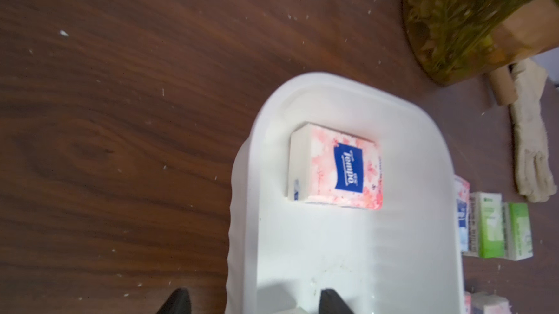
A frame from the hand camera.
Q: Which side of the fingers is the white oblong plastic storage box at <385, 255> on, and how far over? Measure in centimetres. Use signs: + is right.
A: +11.6
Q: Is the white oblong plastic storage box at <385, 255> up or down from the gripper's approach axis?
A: down
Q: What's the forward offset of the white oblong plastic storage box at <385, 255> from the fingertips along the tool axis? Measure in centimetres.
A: 8.2
